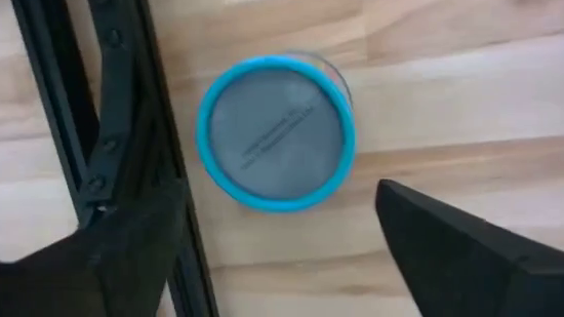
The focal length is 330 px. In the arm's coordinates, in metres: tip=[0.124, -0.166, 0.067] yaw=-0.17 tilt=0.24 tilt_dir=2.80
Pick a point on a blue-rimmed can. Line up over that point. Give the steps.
Blue-rimmed can: at (276, 137)
Spot straight below the gripper: (292, 162)
Error right in the image ≈ -0.007 m
Error up in the image ≈ 0.010 m
Image right, in the arm's axes = (cos(yaw), sin(yaw)) = (cos(-0.17), sin(-0.17)) = (0.986, -0.169)
Image up, in the arm's axes = (-sin(yaw), cos(yaw)) = (0.169, 0.986)
Move = error right × image right + error up × image up = -0.007 × (0.986, -0.169) + 0.010 × (0.169, 0.986) = (-0.005, 0.011) m
New position = tip + move = (0.124, -0.166) + (-0.005, 0.011) = (0.119, -0.155) m
Distance to move = √((-0.005)² + 0.011²) = 0.012 m
Lined up before moving (within 0.02 m)? 0.012 < 0.02, so yes
